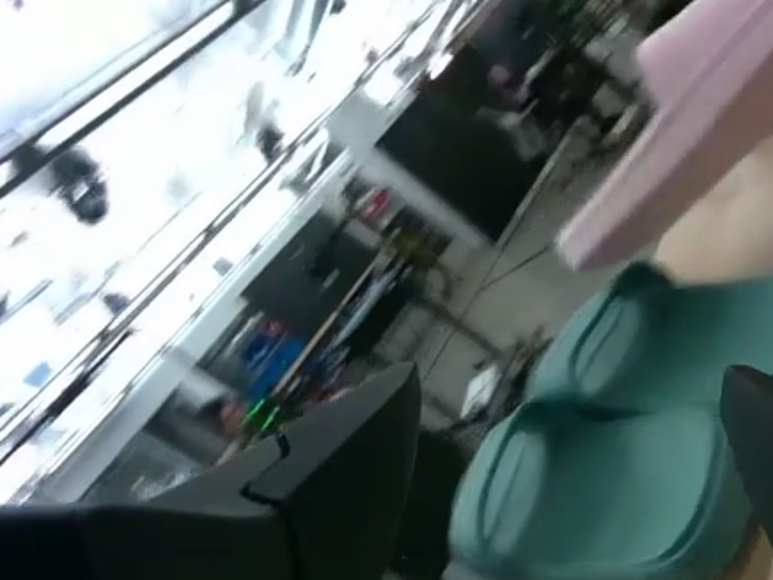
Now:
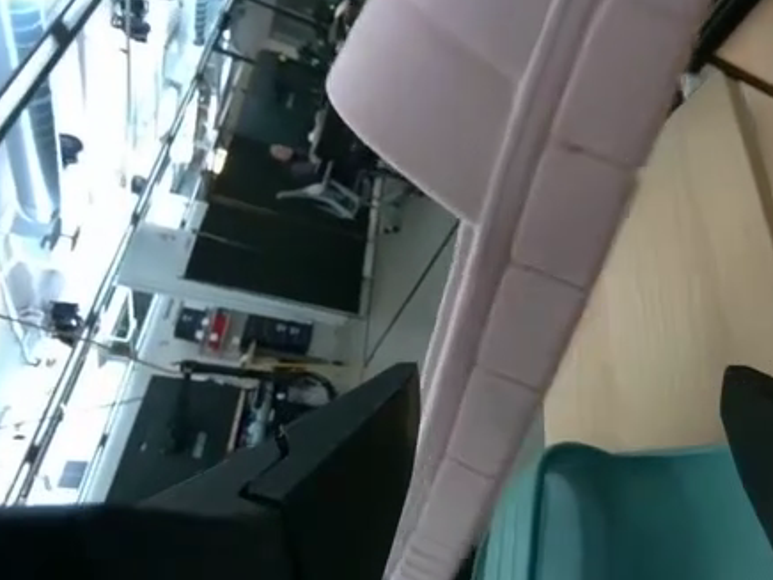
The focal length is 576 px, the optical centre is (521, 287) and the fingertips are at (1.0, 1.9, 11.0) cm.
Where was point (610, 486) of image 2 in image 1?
[670, 307]
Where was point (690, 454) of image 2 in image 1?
[746, 284]
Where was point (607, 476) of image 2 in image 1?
[671, 300]
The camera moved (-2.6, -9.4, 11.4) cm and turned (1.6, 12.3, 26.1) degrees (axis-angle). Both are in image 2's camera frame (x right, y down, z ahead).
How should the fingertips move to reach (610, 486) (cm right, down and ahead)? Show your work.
Match in image 1: (670, 307)
Lens distortion: small
With the camera's turn undone = (670, 307) rotated by (-1.6, -12.3, -26.1) degrees = (545, 283)
Shift in y = 283 - 486 = -203 px
Pixels from centre = 283 - 287 = -4 px
Depth = (focal length * move down - pixels from centre * move ahead) / shift = (576 * (-9.4) - (-4) * 11.4) / (-203) = (-5414.4 - (-45.6)) / (-203) = -5368.8 / (-203) = 26.4 cm
Right of the camera = (x - centre x) * depth / focal length = (610 - 521) * 26.4 / 576 = 4.1 cm
Down from the camera = (y - centre y) * depth / focal length = (486 - 287) * 26.4 / 576 = 9.1 cm
From the fingertips = (right, down, depth) - fingertips = (4.1, 9.1, 26.4) - (1.0, 1.9, 11.0) = (3.1, 7.2, 15.4) cm
Between the fingers? no
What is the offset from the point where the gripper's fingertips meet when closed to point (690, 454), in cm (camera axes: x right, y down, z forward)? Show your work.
Match in image 1: (746, 284)
Lens distortion: small
With the camera's turn undone = (746, 284) rotated by (-1.6, -12.3, -26.1) degrees = (597, 233)
Shift in y = 233 - 454 = -221 px
Pixels from centre = 233 - 287 = -54 px
Depth = (focal length * move down - pixels from centre * move ahead) / shift = (576 * (-9.4) - (-54) * 11.4) / (-221) = (-5414.4 - (-615.6)) / (-221) = -4798.8 / (-221) = 21.7 cm
Right of the camera = (x - centre x) * depth / focal length = (690 - 521) * 21.7 / 576 = 6.4 cm
Down from the camera = (y - centre y) * depth / focal length = (454 - 287) * 21.7 / 576 = 6.3 cm
From the fingertips = (right, down, depth) - fingertips = (6.4, 6.3, 21.7) - (1.0, 1.9, 11.0) = (5.4, 4.4, 10.7) cm
Between the fingers? no
